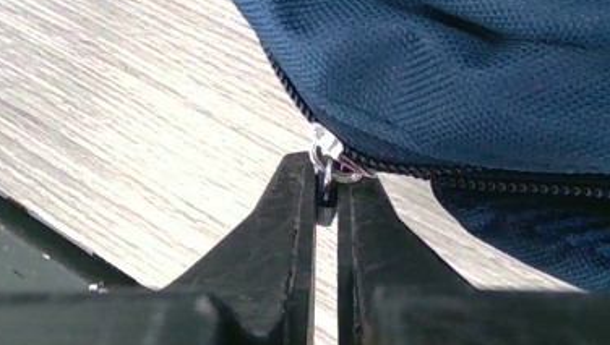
- range to the point at column 206, row 140: 23 centimetres
- the point at column 59, row 62 depth value: 25 centimetres
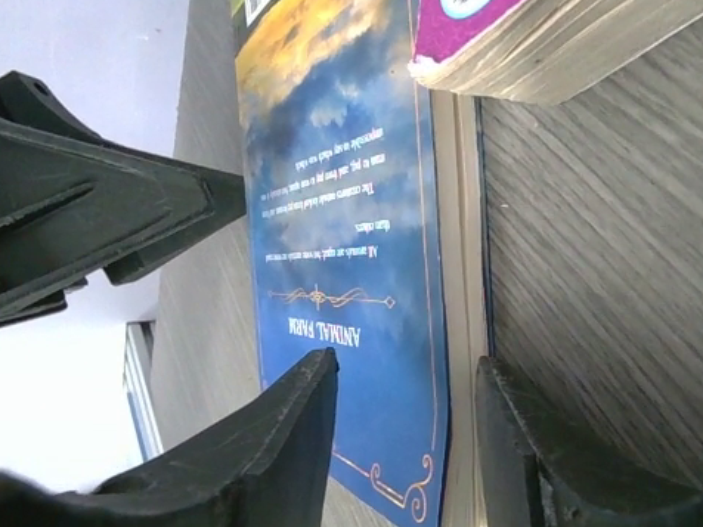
- range to the point at column 65, row 242: 22 centimetres
- the point at column 452, row 279 depth value: 14 centimetres
